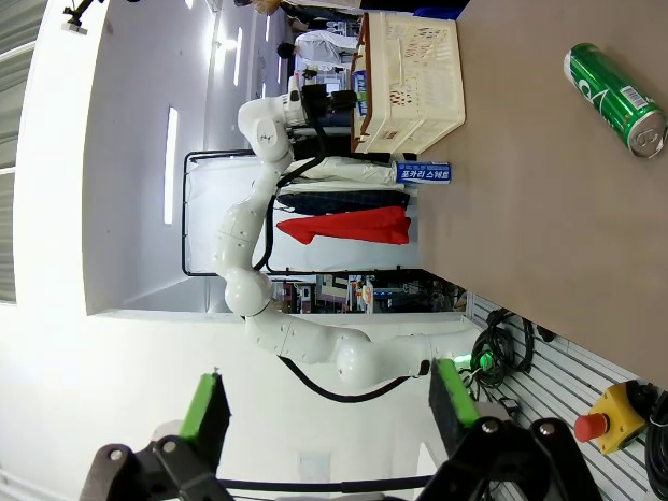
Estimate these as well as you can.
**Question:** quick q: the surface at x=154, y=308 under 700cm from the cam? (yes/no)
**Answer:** Yes.

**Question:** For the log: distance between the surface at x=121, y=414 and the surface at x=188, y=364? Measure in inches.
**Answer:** 25.0

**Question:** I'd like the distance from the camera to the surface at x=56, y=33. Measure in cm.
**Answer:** 182.2

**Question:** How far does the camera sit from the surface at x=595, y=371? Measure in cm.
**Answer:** 50.5

